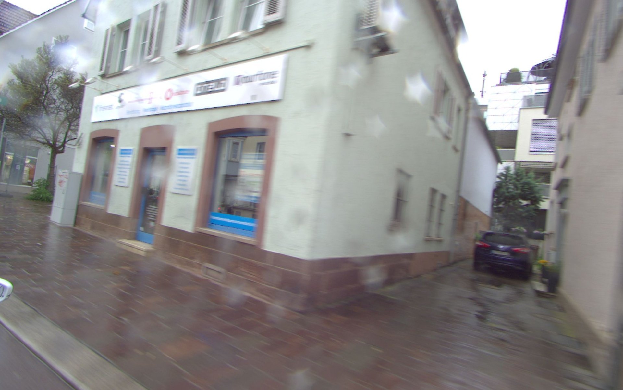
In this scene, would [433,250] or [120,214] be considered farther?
[433,250]

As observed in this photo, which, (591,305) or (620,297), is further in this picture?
(591,305)

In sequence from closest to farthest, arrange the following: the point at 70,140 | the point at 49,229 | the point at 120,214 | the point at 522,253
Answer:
the point at 120,214
the point at 49,229
the point at 522,253
the point at 70,140

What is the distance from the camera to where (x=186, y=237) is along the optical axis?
6022 millimetres

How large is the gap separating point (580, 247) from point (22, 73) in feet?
68.7

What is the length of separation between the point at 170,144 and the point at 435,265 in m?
8.23

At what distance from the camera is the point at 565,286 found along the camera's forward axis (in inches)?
291

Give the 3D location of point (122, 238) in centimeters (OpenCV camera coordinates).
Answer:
(-437, 76, 736)

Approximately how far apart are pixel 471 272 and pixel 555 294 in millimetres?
3056

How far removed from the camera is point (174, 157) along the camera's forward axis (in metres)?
6.55

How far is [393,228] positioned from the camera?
6.83m

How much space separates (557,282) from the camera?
318 inches

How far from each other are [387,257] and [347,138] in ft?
9.56

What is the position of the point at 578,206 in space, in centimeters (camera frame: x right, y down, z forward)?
(564, 6, 680)

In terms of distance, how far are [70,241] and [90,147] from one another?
2.57 metres

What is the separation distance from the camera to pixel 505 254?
11.0 metres

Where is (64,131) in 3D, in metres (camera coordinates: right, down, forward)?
(-12.13, -3.37, 15.62)

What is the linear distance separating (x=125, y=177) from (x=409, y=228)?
692 centimetres

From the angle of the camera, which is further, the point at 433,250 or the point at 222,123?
the point at 433,250

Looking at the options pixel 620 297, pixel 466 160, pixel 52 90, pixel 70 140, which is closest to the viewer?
pixel 620 297

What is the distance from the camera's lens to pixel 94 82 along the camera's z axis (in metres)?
7.79

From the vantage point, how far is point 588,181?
6.08 metres

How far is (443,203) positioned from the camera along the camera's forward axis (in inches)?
419
